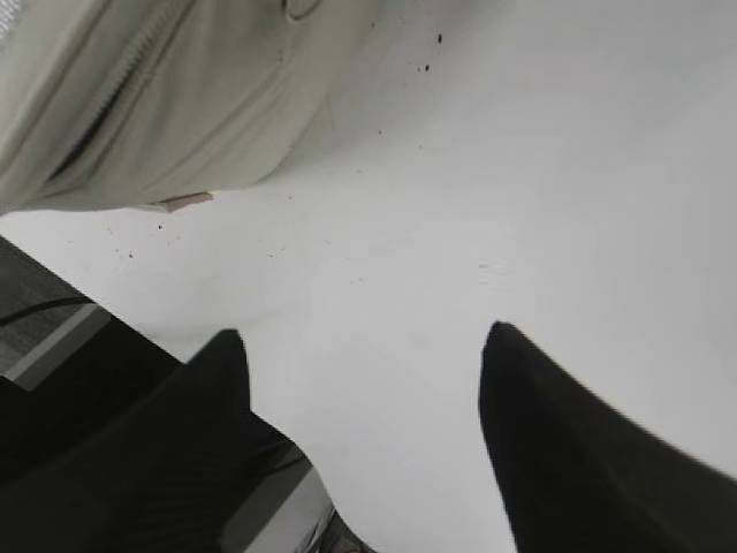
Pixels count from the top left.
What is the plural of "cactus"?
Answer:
Cacti or cactuses
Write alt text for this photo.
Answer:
Two dark gripper fingers reach over a speckled white surface with a beige fabric item at the upper left.
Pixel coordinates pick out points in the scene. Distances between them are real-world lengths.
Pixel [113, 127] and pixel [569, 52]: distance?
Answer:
6.3 inches.
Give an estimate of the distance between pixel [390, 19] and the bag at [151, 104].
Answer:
4.7 inches.
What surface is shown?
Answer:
It is a smooth white surface, like a tabletop, with small dark specks on it.
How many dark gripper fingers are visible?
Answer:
Two
